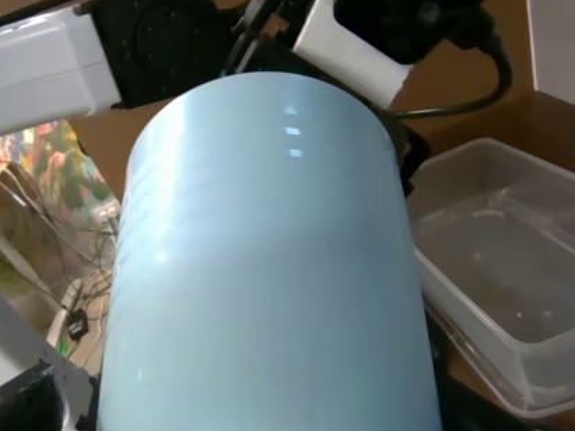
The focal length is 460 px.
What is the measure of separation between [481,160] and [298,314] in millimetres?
654

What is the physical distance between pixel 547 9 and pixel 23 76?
0.839 m

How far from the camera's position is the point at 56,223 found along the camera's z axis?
7.389ft

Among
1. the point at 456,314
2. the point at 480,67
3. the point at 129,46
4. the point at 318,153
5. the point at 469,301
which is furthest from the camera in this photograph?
the point at 480,67

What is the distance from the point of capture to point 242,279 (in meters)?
0.074

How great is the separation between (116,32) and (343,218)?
0.195 m

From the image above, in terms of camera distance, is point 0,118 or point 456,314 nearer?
point 0,118

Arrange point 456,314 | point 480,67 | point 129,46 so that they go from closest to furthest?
point 129,46, point 456,314, point 480,67

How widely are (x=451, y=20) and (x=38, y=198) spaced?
2357mm

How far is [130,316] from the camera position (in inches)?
3.09

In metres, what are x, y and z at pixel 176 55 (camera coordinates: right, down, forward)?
(-0.059, -0.085, 0.236)

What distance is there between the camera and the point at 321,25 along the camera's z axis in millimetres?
199

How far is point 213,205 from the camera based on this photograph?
3.20 inches

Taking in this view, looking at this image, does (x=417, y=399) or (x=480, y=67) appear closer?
(x=417, y=399)

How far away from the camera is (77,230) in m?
2.300

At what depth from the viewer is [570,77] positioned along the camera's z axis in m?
0.813

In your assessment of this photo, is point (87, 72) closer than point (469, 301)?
Yes

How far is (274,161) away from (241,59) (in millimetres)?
113

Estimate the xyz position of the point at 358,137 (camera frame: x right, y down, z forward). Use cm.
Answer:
(1.5, -1.7, 10.0)

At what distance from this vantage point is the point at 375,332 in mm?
76

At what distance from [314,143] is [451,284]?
0.399m

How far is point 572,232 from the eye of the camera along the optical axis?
586mm

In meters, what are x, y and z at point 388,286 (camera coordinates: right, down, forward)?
(0.017, 0.012, 0.083)
